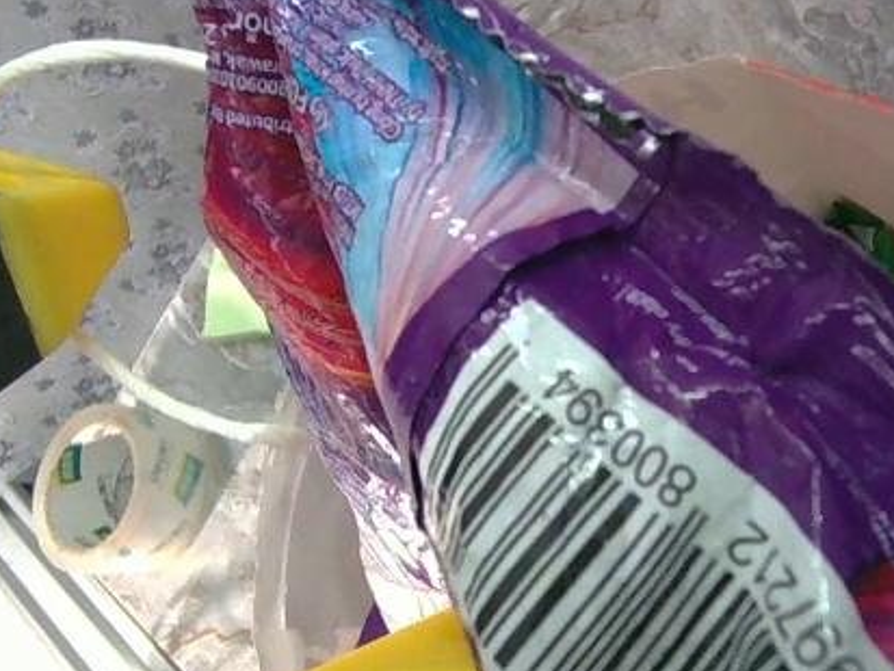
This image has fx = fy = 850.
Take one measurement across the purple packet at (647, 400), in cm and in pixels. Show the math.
Real size ≈ 3.8 cm
Edge pixels: (448, 589), (827, 230)
Apparent size = √((827 − 448)² + (589 − 230)²) = 522 px
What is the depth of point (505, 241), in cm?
6.4
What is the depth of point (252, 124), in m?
0.087
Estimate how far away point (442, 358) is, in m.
0.064
